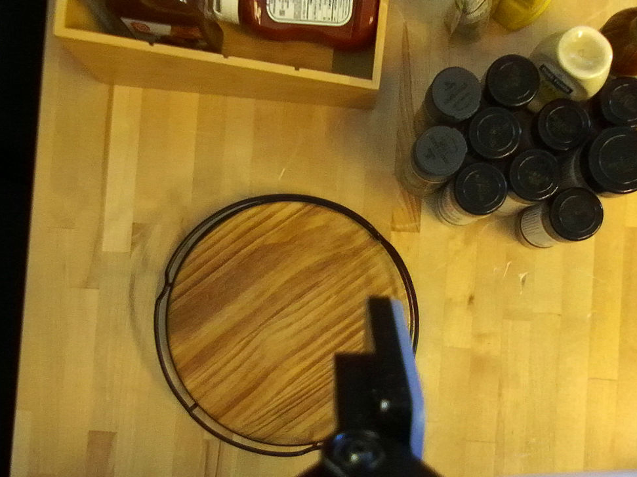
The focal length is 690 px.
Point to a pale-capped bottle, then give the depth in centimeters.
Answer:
(576, 60), 54.7 centimeters

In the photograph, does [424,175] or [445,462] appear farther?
[445,462]

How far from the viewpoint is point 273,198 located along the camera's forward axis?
0.656 m

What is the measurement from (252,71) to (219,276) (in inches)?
7.45

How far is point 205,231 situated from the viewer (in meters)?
0.653

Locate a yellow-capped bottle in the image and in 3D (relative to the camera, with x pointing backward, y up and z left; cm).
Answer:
(157, 5), at (-54.9, 18.3, 12.7)

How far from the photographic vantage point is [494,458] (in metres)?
0.658

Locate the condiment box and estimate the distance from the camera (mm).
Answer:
(236, 73), 614 mm

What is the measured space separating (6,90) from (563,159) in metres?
0.713

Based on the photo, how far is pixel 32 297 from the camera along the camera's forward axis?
67.2cm

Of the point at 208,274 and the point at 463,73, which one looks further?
the point at 208,274

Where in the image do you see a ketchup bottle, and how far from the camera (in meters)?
[321, 0], 0.628 meters

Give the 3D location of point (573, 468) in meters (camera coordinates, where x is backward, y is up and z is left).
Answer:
(-0.658, -0.222, -0.246)

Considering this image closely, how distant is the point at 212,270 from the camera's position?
64.8 centimetres

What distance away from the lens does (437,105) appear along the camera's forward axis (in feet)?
1.868

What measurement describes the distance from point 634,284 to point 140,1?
516 mm

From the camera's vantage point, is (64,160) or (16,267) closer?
(64,160)

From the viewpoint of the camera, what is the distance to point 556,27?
68.8cm

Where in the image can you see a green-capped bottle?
[477,5]

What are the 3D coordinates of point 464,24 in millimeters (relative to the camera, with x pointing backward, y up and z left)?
(-665, 202, -138)

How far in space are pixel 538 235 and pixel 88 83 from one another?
0.455 meters

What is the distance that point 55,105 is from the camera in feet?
2.253

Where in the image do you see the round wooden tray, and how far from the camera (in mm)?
[275, 313], 644 mm
